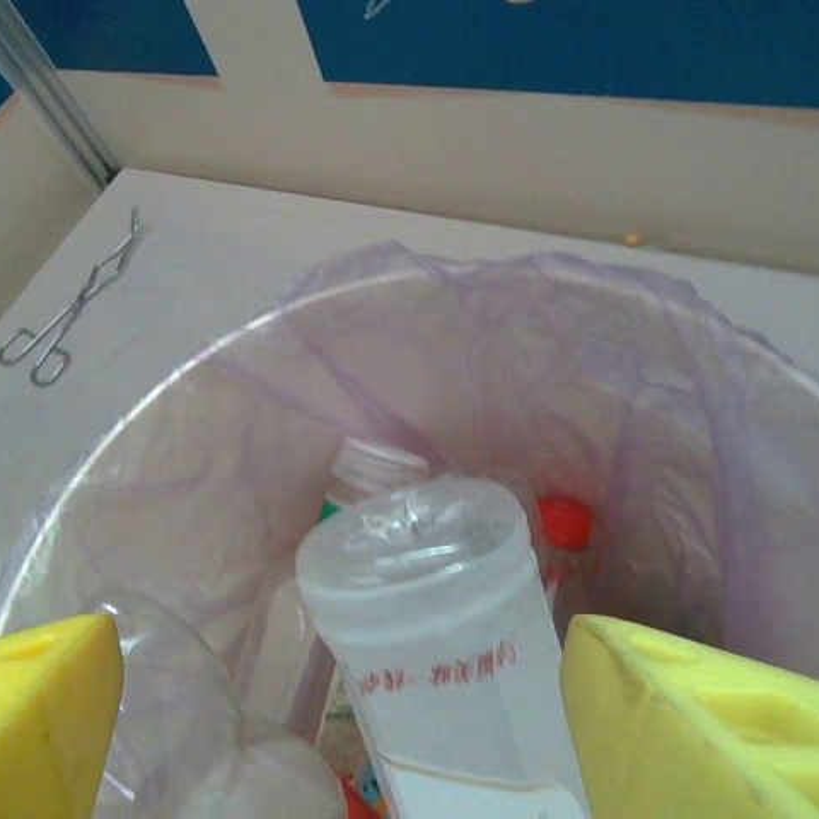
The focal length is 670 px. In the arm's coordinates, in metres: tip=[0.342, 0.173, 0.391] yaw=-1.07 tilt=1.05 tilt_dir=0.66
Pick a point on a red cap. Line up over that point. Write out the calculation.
Red cap: pixel (565, 516)
Spot straight below the gripper: (445, 736)
Gap right in the picture ≈ 0.049 m
Gap up in the picture ≈ 0.104 m
Picture right, in the arm's axes = (cos(yaw), sin(yaw)) = (cos(-1.07), sin(-1.07)) = (0.480, -0.877)
Picture up, in the arm's axes = (-sin(yaw), cos(yaw)) = (0.877, 0.480)
Move = gap right × picture right + gap up × picture up = 0.049 × (0.480, -0.877) + 0.104 × (0.877, 0.480) = (0.115, 0.007) m
New position = tip + move = (0.342, 0.173) + (0.115, 0.007) = (0.457, 0.180) m
Distance to move = √(0.115² + 0.007²) = 0.115 m
Already lined up (within 0.02 m)? 0.115 ≥ 0.02, so no
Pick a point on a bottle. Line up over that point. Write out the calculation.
Bottle: pixel (422, 589)
Spot straight below the gripper: (445, 736)
Gap right in the picture ≈ -0.001 m
Gap up in the picture ≈ 0.032 m
Picture right, in the arm's axes = (cos(yaw), sin(yaw)) = (cos(-1.07), sin(-1.07)) = (0.480, -0.877)
Picture up, in the arm's axes = (-sin(yaw), cos(yaw)) = (0.877, 0.480)
Move = gap right × picture right + gap up × picture up = -0.001 × (0.480, -0.877) + 0.032 × (0.877, 0.480) = (0.028, 0.016) m
New position = tip + move = (0.342, 0.173) + (0.028, 0.016) = (0.370, 0.189) m
Distance to move = √(0.028² + 0.016²) = 0.032 m
Already lined up (within 0.02 m)? 0.032 ≥ 0.02, so no
